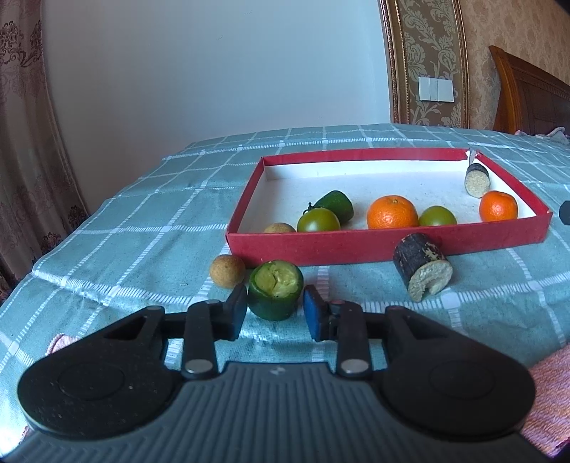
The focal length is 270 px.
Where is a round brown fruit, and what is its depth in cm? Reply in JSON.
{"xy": [227, 270], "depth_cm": 18.7}
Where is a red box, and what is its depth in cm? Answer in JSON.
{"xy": [356, 246], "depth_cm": 18.8}
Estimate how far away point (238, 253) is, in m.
0.206
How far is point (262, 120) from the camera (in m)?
0.849
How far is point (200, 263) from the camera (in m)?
0.230
